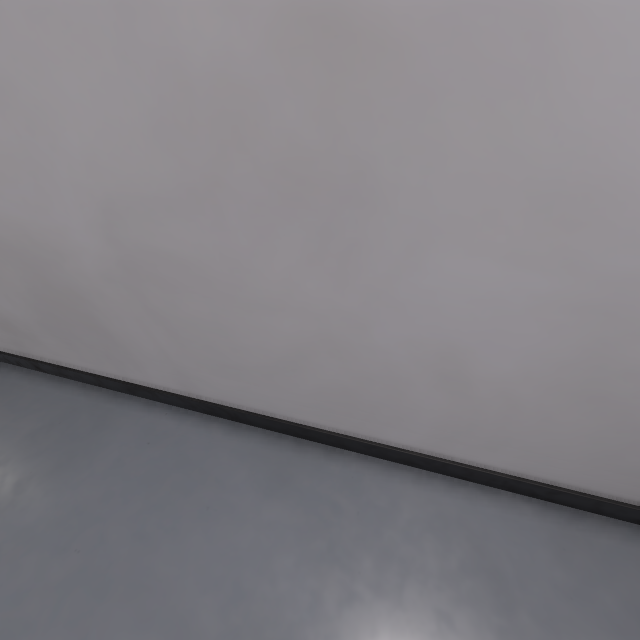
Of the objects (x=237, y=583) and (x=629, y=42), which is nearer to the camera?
(x=629, y=42)

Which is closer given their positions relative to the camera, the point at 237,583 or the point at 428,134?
the point at 428,134

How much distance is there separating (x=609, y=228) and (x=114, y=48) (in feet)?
1.68

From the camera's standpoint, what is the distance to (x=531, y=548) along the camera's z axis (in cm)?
55.4

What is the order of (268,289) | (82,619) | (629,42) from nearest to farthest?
1. (629,42)
2. (268,289)
3. (82,619)

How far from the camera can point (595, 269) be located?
332 mm

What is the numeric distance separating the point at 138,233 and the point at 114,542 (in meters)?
0.56

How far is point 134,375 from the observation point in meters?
0.80

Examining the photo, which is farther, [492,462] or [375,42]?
[492,462]

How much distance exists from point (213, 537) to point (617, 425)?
0.67 m

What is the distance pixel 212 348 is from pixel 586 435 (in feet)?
2.03

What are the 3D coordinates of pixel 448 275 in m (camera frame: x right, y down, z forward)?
(0.149, -0.052, 0.384)

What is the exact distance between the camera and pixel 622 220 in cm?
29.8

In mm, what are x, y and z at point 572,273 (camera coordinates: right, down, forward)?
(260, -48, 341)

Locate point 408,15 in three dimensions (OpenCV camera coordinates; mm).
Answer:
(68, -234, 254)

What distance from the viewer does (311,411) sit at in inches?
26.17

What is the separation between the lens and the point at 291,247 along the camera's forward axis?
424 mm

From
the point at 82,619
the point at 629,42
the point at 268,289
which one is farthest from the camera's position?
the point at 82,619

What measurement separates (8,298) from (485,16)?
97.7 cm

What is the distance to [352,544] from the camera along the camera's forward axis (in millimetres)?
577

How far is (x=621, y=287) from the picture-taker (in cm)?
33.5

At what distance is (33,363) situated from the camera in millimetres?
927

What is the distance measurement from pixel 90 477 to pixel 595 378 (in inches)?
36.22
